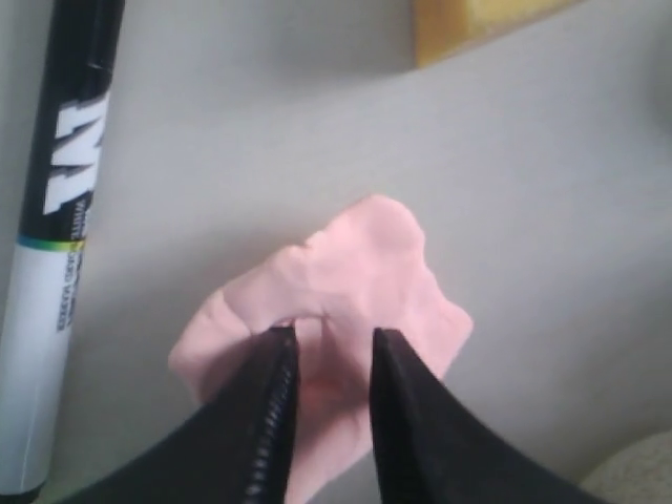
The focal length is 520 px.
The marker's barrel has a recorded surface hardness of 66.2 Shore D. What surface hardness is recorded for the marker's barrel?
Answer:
66.2 Shore D
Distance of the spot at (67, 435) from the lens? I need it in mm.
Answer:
I'd say 145 millimetres.
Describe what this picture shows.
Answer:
Two dark gripper fingers reach toward a crumpled pink cloth on a grey surface, with a marker on the left and a yellow object partly visible at the top.
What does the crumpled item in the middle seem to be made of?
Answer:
It seems to be made of soft, thin fabric.
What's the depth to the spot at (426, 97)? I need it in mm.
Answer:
Depth: 143 millimetres.
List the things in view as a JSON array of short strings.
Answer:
["black-and-white marker", "crumpled pink cloth", "yellow block-like object", "pale rounded object", "two dark gripper fingers"]
